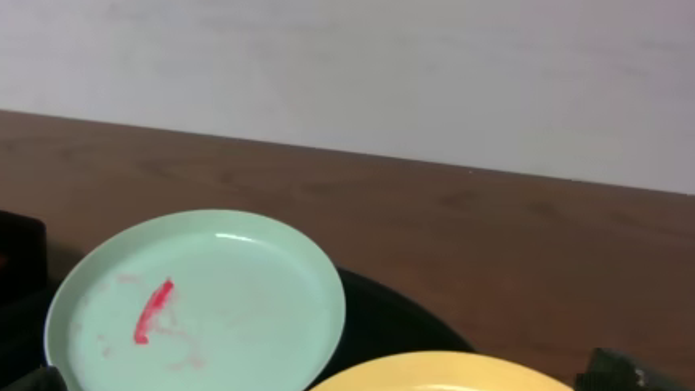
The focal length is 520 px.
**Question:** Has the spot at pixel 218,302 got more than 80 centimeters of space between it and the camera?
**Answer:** No.

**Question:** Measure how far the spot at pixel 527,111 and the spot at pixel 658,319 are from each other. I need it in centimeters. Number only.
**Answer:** 26.0

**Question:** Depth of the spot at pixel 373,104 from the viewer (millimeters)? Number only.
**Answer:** 599

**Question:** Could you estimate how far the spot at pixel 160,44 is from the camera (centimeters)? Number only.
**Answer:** 61.0

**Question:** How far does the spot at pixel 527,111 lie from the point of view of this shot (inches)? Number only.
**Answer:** 22.8

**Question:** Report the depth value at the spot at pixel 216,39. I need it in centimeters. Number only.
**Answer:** 59.5

